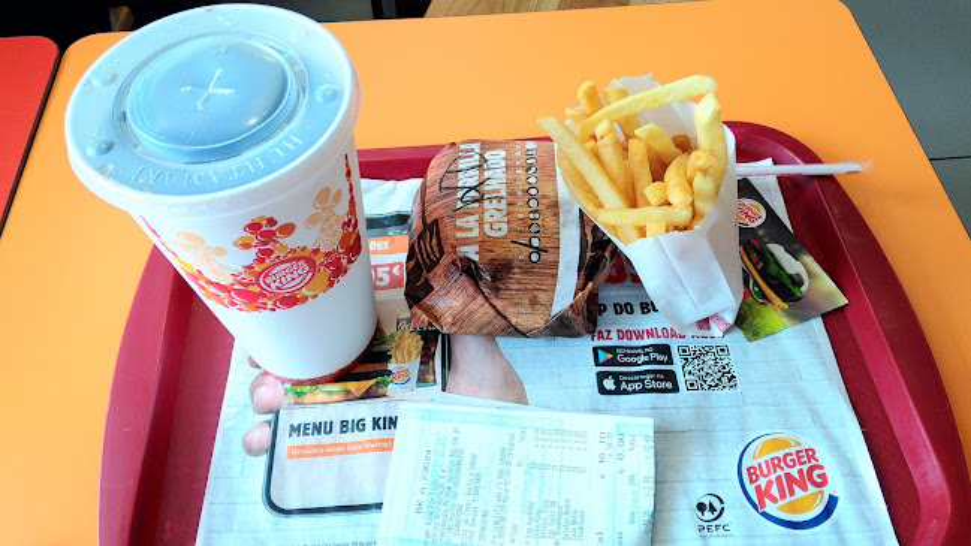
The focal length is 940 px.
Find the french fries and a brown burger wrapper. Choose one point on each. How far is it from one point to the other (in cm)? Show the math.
French fries: at (641, 159), depth ≈ 44.4 cm
Brown burger wrapper: at (501, 246), depth ≈ 45.9 cm
Gap across the image ≈ 7.7 cm
Depth gap = 45.9 - 44.4 = 1.5 cm
Straight-line distance = √(gap across the image² + depth gap²) = √(7.7² + 1.5²) = 7.8 cm
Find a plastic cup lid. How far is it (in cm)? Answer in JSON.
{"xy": [210, 106], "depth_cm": 34.8}
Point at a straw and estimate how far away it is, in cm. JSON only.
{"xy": [801, 169], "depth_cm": 51.5}
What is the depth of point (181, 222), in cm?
34.3
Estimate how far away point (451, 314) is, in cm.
46.4
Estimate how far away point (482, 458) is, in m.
0.433
